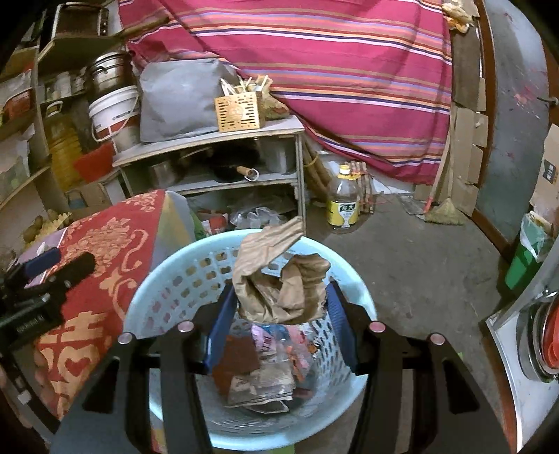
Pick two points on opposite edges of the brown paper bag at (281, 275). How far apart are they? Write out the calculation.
Physical span: about 5.6 cm
Edge pixels: (270, 226), (292, 324)
Apparent span = sqrt((292 - 270)^2 + (324 - 226)^2) = 100 px
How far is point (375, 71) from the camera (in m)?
0.762
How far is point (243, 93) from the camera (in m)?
0.585
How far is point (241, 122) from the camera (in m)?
0.645
